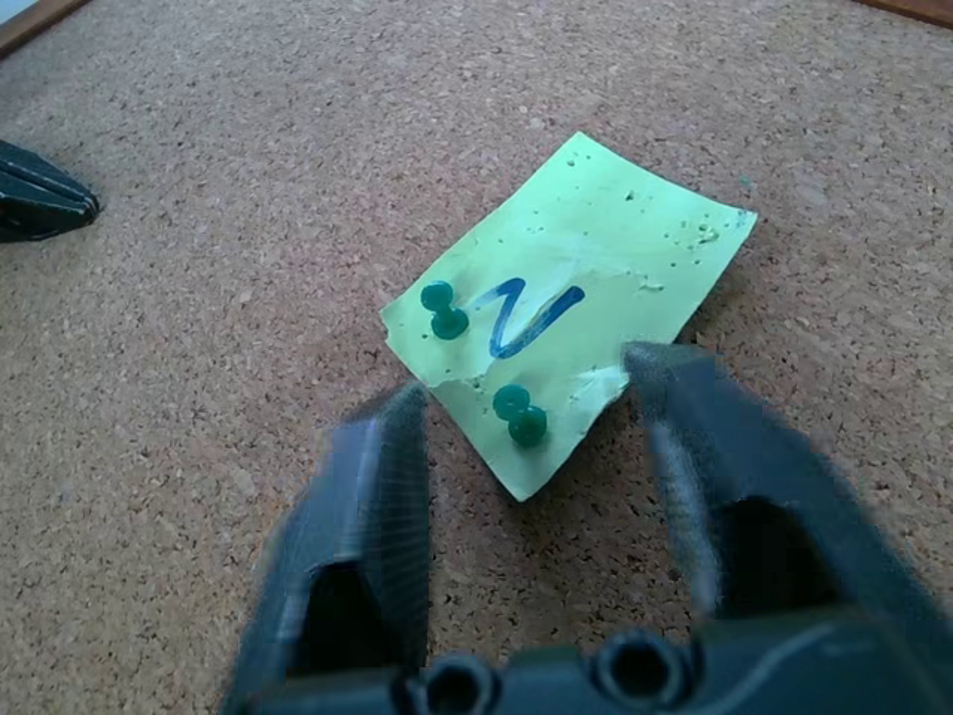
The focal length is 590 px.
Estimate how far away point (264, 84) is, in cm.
19.0
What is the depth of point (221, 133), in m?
0.18
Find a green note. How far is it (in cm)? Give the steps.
Position in the image: (606, 253)
Edges: (450, 410), (675, 184)
Span in pixels = √((675 - 450)² + (410 - 184)²) = 319 px
Actual span ≈ 7.5 cm
Depth = focal length · actual span / span in pixels = 590 · 7.5 / 319 = 13.9 cm
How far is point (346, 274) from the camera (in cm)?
14.8
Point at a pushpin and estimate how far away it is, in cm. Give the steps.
Position in the image: (448, 323)
Edges: (430, 284), (457, 337)
Span in pixels = √((457 - 430)² + (337 - 284)²) = 59 px
Actual span ≈ 1.3 cm
Depth = focal length · actual span / span in pixels = 590 · 1.3 / 59 = 13.0 cm
